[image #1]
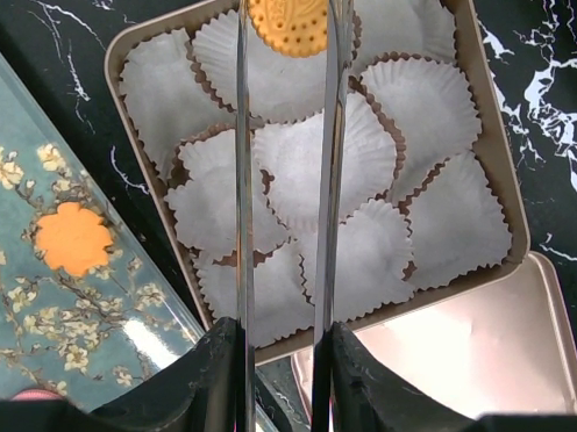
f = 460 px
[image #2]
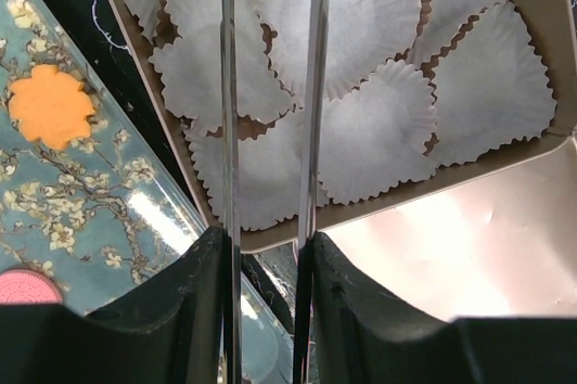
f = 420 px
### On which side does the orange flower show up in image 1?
Left.

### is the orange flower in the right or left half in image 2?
Left.

